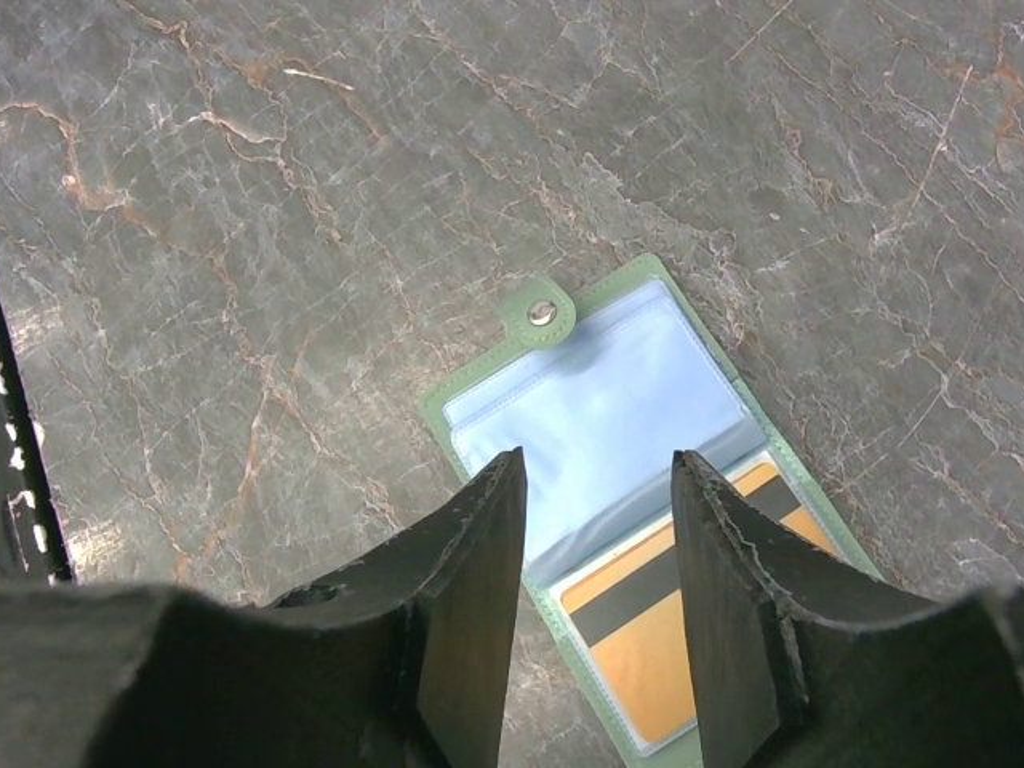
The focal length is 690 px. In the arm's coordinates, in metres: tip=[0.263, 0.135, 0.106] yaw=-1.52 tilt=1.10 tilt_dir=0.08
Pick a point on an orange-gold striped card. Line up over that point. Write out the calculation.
Orange-gold striped card: at (620, 599)
Going straight down, the gripper lands at: (618, 489)
Offset right in the picture ≈ -0.001 m
Offset up in the picture ≈ -0.036 m
Picture right, in the arm's axes = (cos(yaw), sin(yaw)) = (cos(-1.52), sin(-1.52)) = (0.051, -0.999)
Picture up, in the arm's axes = (-sin(yaw), cos(yaw)) = (0.999, 0.051)
Move = offset right × picture right + offset up × picture up = -0.001 × (0.051, -0.999) + (-0.036) × (0.999, 0.051) = (-0.036, -0.001) m
New position = tip + move = (0.263, 0.135) + (-0.036, -0.001) = (0.227, 0.134) m
Distance to move = √((-0.036)² + (-0.001)²) = 0.036 m
Lined up already (within 0.02 m)? 0.036 ≥ 0.02, so no
